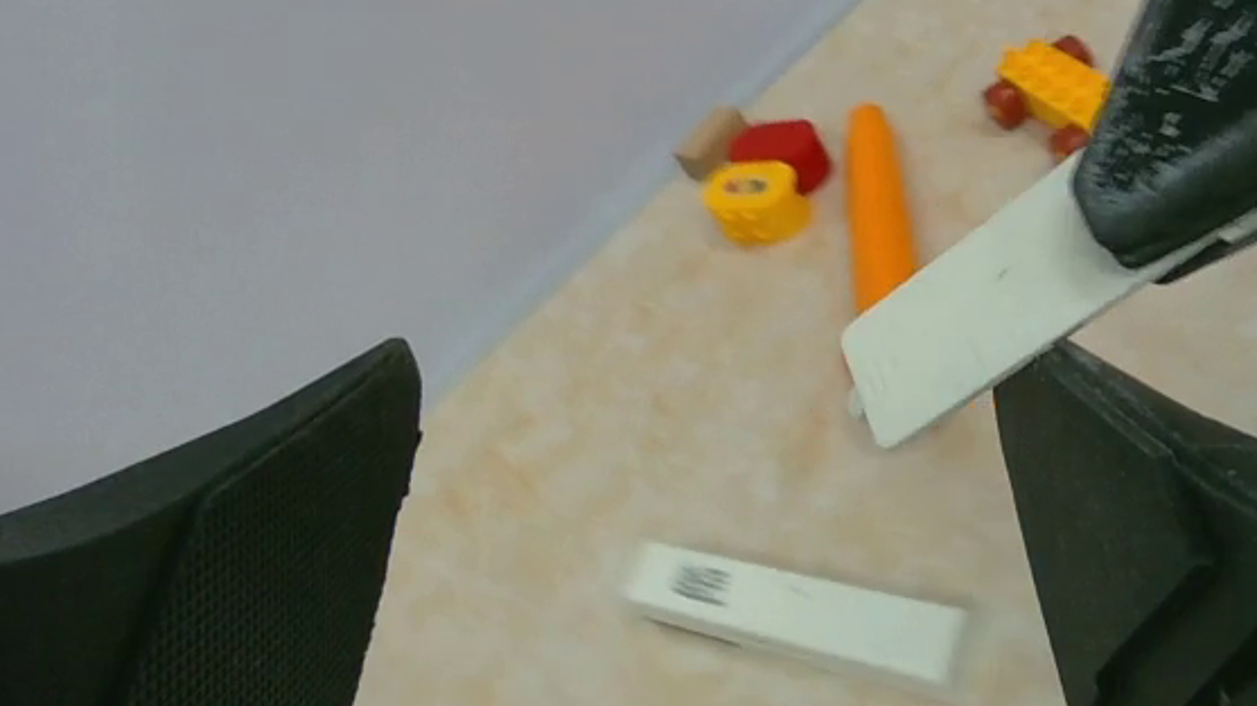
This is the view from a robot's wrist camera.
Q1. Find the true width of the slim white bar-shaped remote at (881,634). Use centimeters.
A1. 3.0 cm

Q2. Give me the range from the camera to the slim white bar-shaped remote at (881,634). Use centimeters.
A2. 36.4 cm

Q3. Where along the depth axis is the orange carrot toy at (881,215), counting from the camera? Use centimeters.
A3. 51.3 cm

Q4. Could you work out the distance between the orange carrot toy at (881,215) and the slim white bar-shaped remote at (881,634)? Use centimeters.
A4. 21.9 cm

